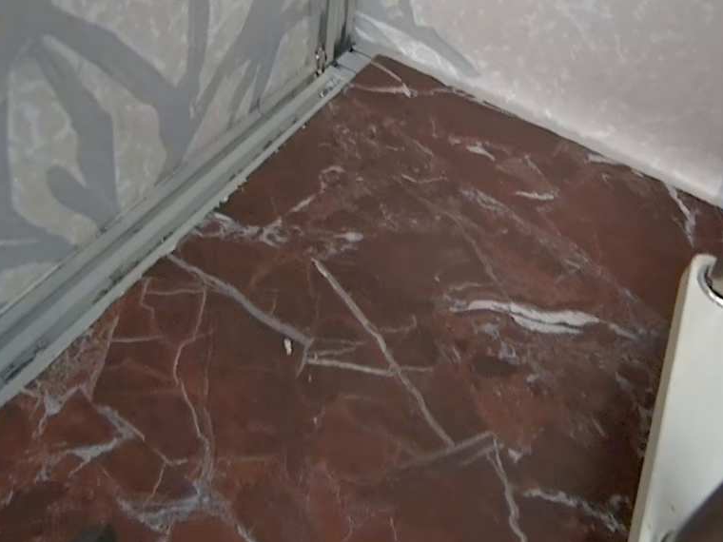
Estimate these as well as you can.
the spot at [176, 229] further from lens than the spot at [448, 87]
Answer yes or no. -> No
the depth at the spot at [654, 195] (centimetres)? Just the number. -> 49.6
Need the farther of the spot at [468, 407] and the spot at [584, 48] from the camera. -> spot at [584, 48]
